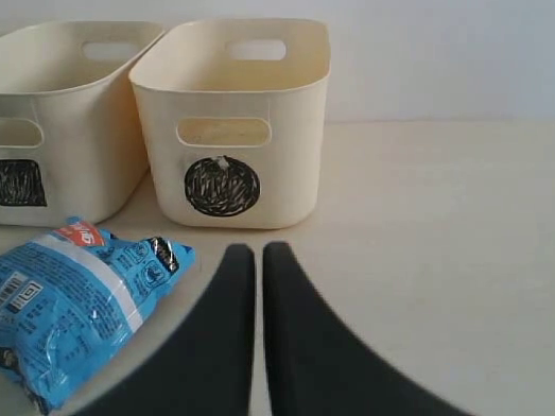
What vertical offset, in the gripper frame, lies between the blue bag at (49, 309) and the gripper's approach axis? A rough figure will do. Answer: 144 mm down.
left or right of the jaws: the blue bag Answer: Left.
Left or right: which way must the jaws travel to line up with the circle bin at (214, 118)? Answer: Left.
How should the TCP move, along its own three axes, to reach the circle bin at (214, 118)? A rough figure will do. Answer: 34 mm left; 61 mm down; 305 mm forward.
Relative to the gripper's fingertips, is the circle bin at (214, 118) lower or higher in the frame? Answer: Higher.
